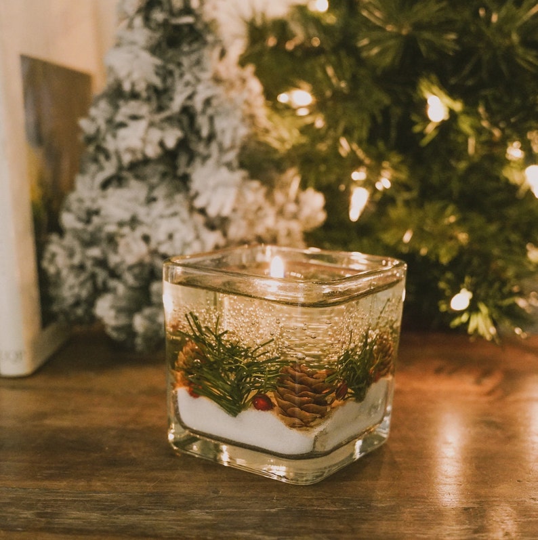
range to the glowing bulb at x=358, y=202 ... 550 millimetres.
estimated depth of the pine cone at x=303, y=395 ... 367 millimetres.
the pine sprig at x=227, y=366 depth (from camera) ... 381 millimetres.
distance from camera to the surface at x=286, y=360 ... 368 millimetres.
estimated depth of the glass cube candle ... 369 millimetres.
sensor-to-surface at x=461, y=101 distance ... 510 millimetres.
